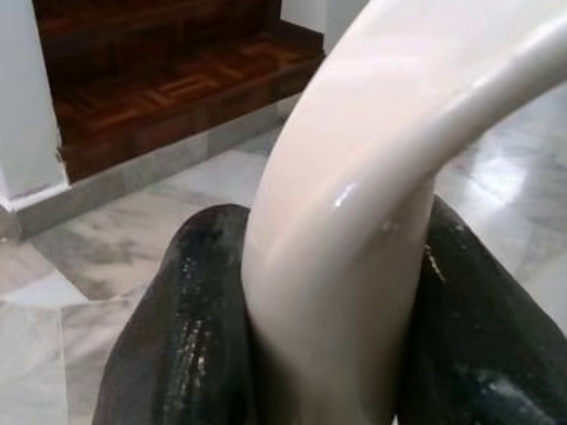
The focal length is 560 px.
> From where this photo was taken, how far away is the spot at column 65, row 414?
roughly 88.2 cm
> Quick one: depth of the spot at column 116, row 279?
roughly 113.8 cm
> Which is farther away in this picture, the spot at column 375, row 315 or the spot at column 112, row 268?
the spot at column 112, row 268
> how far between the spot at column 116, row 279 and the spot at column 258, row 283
roughly 114.0 cm
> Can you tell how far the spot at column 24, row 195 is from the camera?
roughly 119.7 cm
